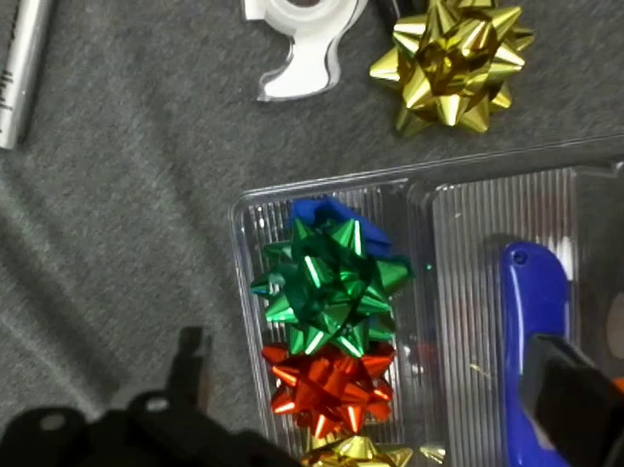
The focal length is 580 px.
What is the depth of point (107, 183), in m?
0.290
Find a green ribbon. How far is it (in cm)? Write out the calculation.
Position in the image: (329, 284)
Endpoints: (252, 283), (396, 290)
Apparent span = √((396 - 252)² + (290 - 283)²) = 144 px
Physical span ≈ 7.3 cm
Distance from the camera = focal length · physical span / apparent span = 580 · 7.3 / 144 = 29.4 cm
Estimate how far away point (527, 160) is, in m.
0.304
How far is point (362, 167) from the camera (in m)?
0.299
